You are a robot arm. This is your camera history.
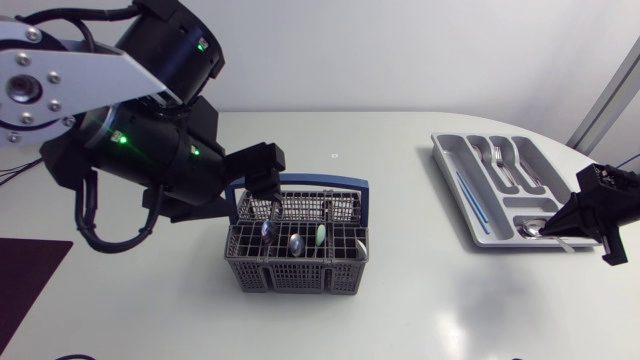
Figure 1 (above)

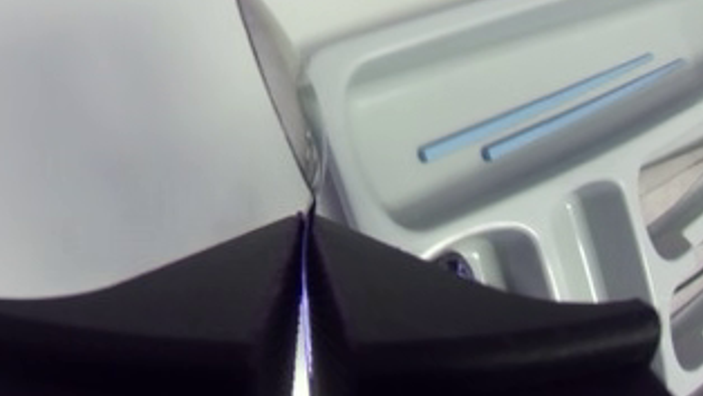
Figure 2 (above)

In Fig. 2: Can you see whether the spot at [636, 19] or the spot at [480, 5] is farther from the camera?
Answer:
spot at [636, 19]
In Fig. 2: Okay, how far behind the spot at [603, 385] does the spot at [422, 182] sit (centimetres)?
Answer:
18.9
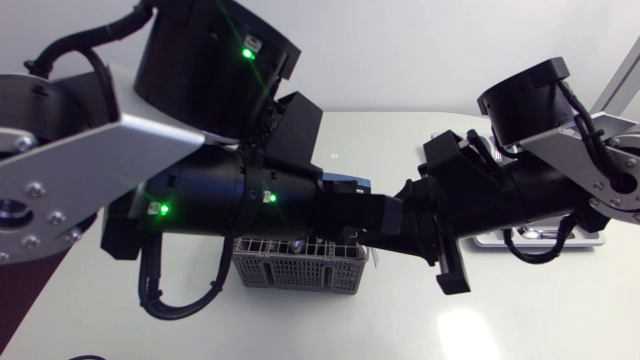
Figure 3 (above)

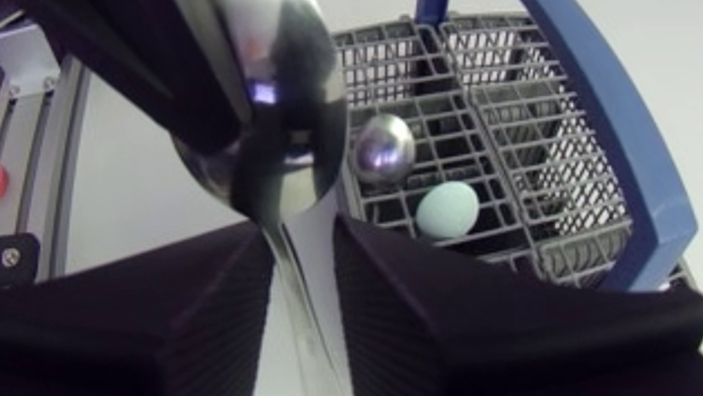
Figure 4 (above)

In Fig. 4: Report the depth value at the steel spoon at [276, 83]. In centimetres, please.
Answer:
7.2
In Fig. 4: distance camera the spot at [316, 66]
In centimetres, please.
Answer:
7.4
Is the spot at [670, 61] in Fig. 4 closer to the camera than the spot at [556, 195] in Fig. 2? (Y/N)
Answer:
N.
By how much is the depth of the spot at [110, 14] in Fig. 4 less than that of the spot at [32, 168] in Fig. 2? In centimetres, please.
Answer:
13.3
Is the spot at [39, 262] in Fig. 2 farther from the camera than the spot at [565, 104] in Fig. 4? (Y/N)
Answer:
N.
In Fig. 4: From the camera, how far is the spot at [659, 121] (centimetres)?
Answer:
41.5
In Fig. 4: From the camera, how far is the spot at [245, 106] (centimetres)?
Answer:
7.1
